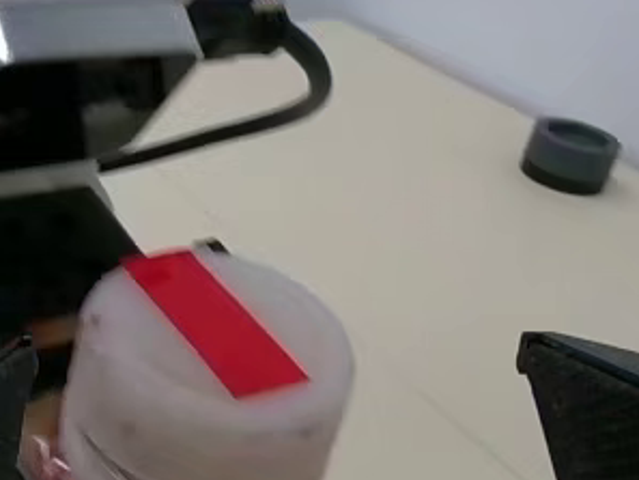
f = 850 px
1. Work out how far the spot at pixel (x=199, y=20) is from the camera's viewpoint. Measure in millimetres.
175 millimetres.
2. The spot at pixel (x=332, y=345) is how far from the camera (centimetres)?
12.1 centimetres.
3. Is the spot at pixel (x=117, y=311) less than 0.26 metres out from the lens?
Yes.
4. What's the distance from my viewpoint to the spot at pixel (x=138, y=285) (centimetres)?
12.0 centimetres.
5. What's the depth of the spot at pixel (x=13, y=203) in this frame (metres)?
0.173 metres.
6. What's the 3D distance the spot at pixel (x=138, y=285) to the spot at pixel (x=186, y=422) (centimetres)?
2.4 centimetres.
